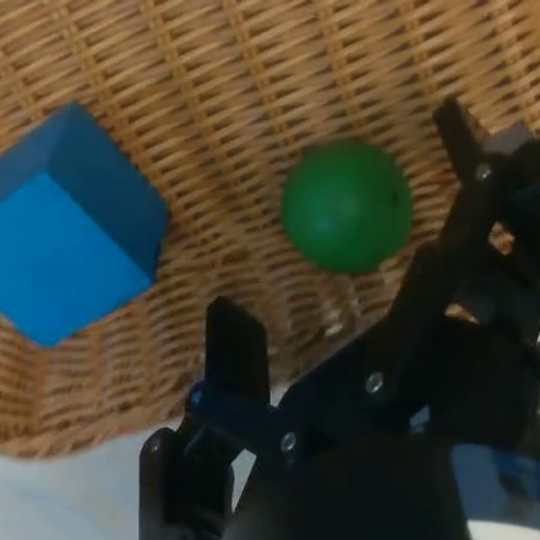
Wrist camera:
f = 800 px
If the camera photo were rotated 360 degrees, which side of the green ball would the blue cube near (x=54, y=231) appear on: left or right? Left
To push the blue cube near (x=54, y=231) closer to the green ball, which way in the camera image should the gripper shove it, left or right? Right
